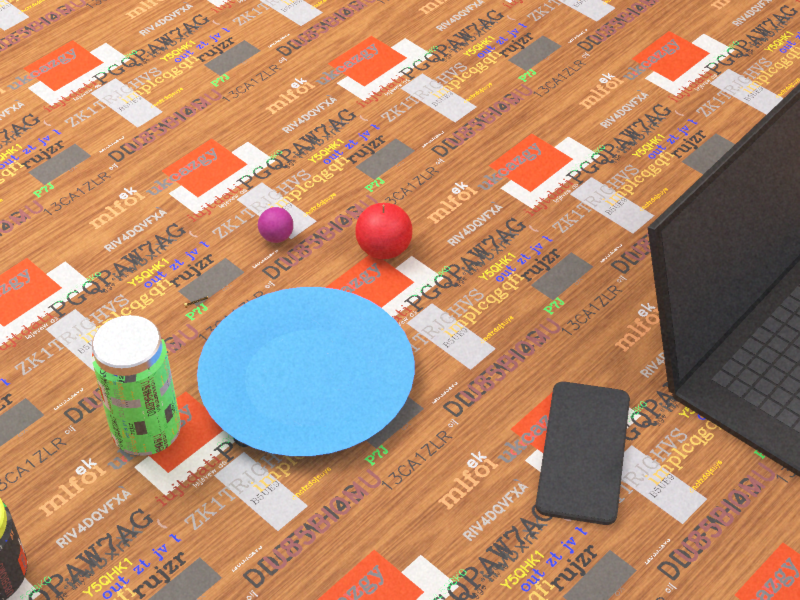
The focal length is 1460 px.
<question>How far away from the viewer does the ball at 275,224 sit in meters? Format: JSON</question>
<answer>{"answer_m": 1.60}</answer>
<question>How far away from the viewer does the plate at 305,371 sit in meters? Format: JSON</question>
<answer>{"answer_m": 1.50}</answer>
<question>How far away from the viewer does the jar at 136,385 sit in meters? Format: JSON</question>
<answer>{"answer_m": 1.35}</answer>
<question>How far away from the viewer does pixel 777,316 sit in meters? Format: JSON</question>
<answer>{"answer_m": 1.53}</answer>
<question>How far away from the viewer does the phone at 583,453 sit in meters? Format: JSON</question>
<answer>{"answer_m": 1.42}</answer>
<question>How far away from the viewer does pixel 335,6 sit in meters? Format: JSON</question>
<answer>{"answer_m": 1.91}</answer>
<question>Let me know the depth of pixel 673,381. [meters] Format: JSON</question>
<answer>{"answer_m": 1.46}</answer>
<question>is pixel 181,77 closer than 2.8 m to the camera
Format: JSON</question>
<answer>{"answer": true}</answer>
